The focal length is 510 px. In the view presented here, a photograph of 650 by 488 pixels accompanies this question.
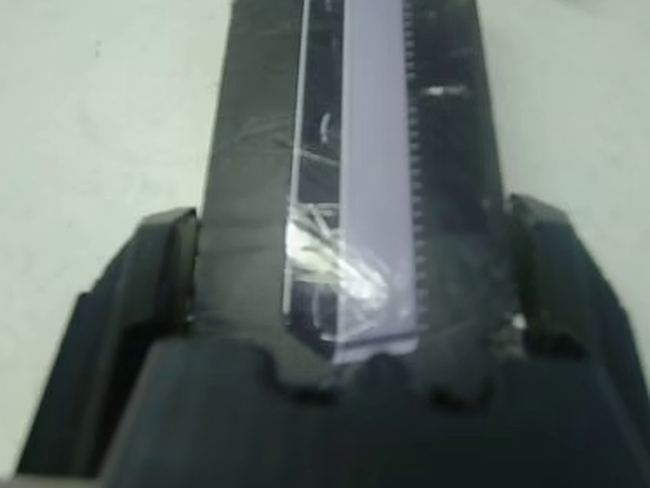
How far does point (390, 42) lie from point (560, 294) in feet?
0.209

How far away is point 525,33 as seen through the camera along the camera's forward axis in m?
0.151

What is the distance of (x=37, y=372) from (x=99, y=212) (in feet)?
0.134

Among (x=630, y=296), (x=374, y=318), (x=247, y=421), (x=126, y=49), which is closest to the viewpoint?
(x=247, y=421)

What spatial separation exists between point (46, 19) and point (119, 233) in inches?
3.32

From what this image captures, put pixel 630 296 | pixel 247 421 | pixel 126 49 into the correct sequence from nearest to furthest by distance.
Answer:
pixel 247 421, pixel 630 296, pixel 126 49

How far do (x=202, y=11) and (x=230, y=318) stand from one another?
0.119 meters

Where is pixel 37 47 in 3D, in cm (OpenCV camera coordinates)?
(-8.7, -5.9, 15.9)

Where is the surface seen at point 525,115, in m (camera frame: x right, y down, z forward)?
(0.054, -0.035, 0.138)

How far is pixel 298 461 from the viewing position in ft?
0.155

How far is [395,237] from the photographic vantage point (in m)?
0.088

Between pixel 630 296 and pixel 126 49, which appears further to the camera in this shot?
pixel 126 49

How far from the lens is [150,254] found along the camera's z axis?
0.086m

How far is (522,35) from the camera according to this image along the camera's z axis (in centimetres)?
15.1

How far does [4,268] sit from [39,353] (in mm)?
26

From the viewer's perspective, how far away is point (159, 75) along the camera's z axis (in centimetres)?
15.2

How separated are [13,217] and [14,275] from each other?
0.65 inches

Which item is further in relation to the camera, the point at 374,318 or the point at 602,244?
the point at 602,244

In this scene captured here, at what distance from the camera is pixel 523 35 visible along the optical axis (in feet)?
0.496

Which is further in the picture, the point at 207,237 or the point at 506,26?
the point at 506,26

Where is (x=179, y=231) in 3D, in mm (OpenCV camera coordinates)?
(-26, -2, 93)

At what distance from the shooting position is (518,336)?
0.259 ft

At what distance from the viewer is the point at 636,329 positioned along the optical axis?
4.31 inches
